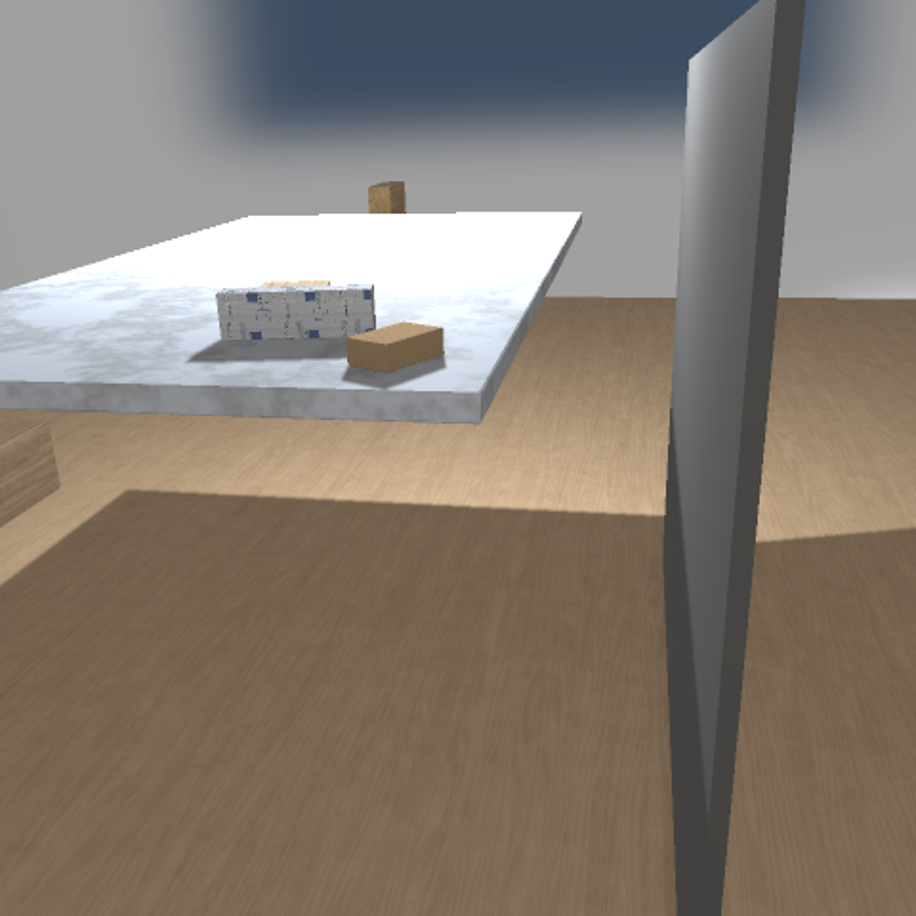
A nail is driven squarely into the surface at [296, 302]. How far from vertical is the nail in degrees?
89 degrees.
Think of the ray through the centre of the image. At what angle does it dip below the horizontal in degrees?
21 degrees.
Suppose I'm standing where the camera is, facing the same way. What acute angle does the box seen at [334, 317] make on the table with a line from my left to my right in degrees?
1 degree.
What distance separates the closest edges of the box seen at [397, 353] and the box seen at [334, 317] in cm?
6.7 cm.
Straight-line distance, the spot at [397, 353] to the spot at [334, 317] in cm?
16.4 cm.
